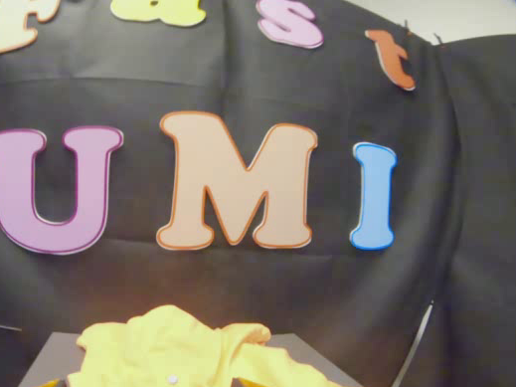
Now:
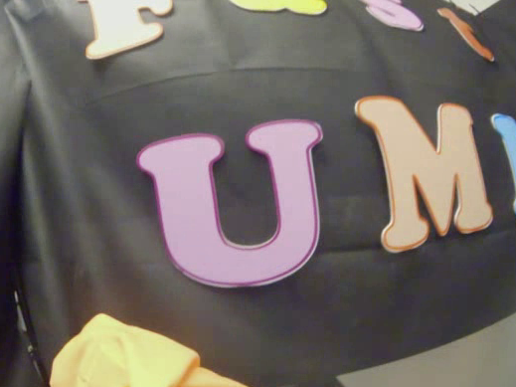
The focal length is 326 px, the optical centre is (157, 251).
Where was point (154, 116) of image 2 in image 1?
[5, 110]
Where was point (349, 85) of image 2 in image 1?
[176, 98]
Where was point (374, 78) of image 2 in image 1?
[206, 92]
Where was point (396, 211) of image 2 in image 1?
[176, 215]
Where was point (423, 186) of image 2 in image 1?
[215, 198]
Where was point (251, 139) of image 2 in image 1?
[66, 139]
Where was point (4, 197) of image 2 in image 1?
out of view
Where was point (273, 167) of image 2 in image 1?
[78, 163]
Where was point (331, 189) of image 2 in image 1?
[122, 187]
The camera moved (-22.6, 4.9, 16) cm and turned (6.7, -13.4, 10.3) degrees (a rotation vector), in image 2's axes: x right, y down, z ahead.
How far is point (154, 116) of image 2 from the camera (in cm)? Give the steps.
Match in image 1: (5, 110)
Lens distortion: too large to triangulate
Estimated depth ≈ 52.6 cm
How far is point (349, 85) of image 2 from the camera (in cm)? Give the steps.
Match in image 1: (176, 98)
Lens distortion: too large to triangulate
Estimated depth ≈ 44.5 cm
